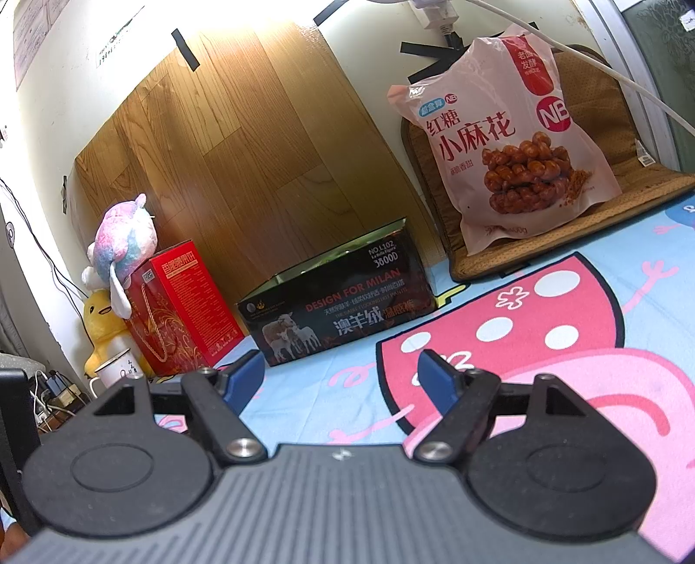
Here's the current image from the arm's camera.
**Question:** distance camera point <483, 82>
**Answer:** The distance between the lens and point <483, 82> is 27.8 cm.

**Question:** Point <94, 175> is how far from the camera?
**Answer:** Point <94, 175> lies at roughly 54.2 cm from the camera.

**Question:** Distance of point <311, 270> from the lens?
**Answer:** The distance from the camera to point <311, 270> is 29.5 cm.

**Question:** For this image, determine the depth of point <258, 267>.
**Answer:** Relative to the camera, point <258, 267> sits at a depth of 51.5 cm.

